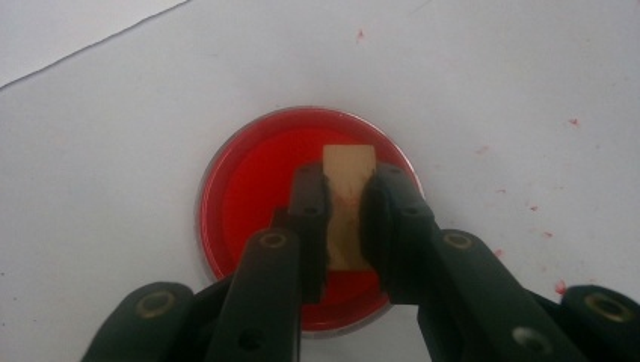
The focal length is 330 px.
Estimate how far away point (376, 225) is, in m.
0.09
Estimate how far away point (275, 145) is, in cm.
11.8
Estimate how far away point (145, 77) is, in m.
0.14
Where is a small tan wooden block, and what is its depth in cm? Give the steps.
Location: (347, 160)
Opposite edges: (349, 145), (349, 269)
Span in the image = 269 - 145 = 124 px
Physical span ≈ 3.5 cm
Distance from the camera = focal length · physical span / span in the image = 330 · 3.5 / 124 = 9.3 cm
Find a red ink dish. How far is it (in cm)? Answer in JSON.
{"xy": [278, 142], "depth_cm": 11.8}
